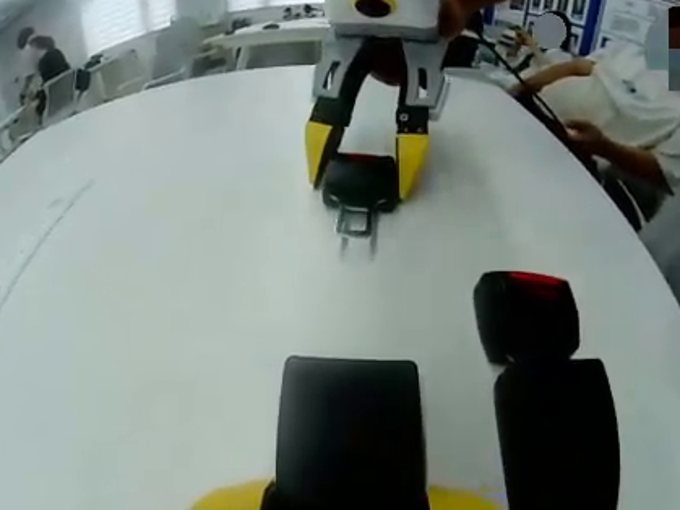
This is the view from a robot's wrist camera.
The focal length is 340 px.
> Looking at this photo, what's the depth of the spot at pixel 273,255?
0.205m
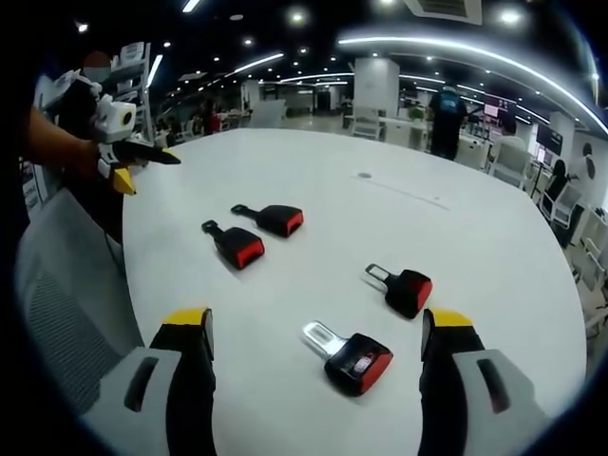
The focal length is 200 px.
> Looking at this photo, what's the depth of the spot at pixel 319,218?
0.390m
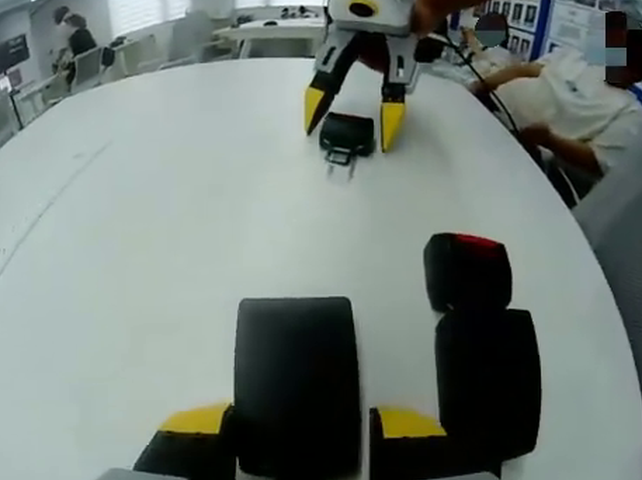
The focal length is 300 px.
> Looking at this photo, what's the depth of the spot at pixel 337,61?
0.272m
